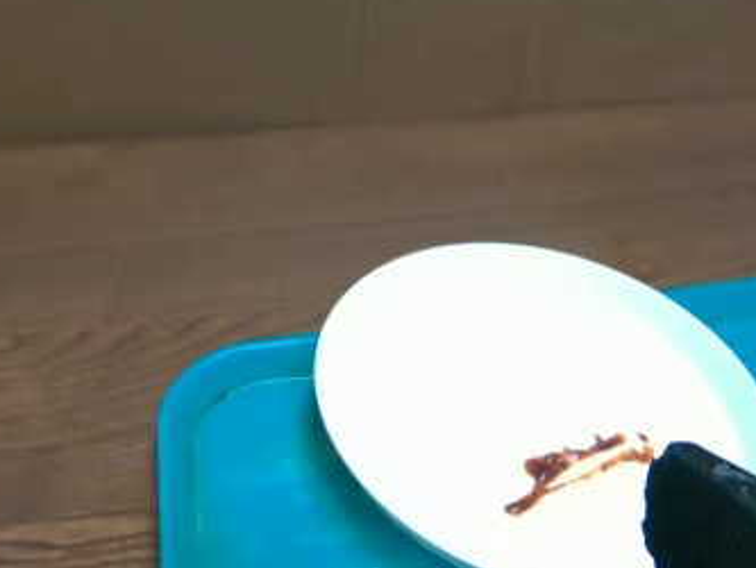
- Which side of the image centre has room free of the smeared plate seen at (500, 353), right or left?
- Left
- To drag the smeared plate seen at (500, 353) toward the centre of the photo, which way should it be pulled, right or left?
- Left
